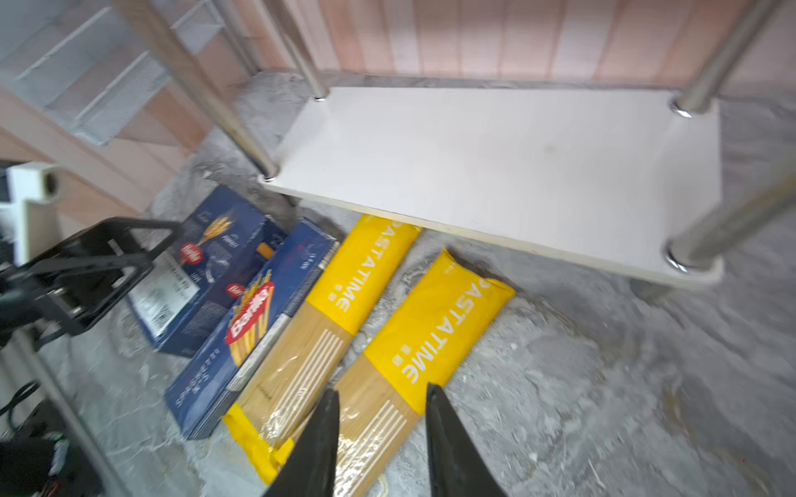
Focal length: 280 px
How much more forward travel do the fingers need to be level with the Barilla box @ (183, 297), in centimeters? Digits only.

21.8

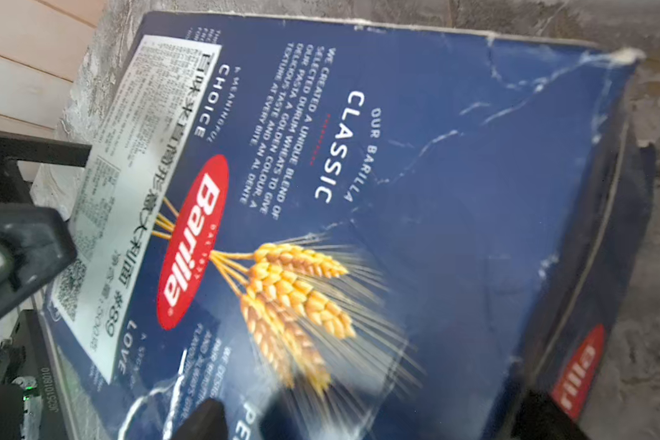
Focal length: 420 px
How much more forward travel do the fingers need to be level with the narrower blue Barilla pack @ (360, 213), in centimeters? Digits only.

2.2

